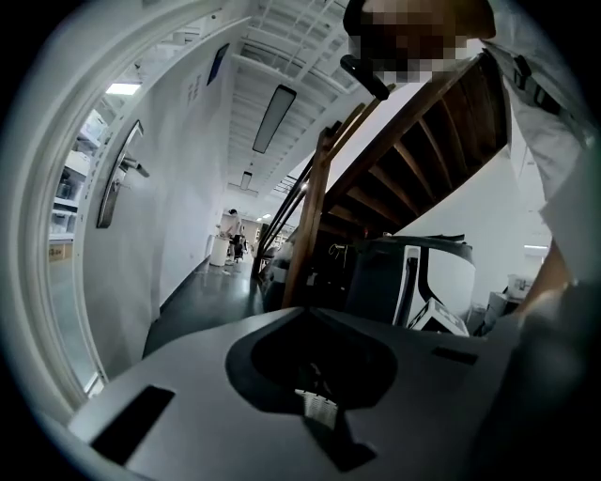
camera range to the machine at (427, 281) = 0.49 m.
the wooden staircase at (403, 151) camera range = 0.90 m.
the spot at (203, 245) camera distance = 2.74 m.
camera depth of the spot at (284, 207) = 2.18 m.
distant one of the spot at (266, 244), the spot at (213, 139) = The spot at (266, 244).
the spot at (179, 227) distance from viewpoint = 1.20 m.
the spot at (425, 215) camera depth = 1.49 m.
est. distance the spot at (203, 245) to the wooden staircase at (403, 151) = 3.64 m.
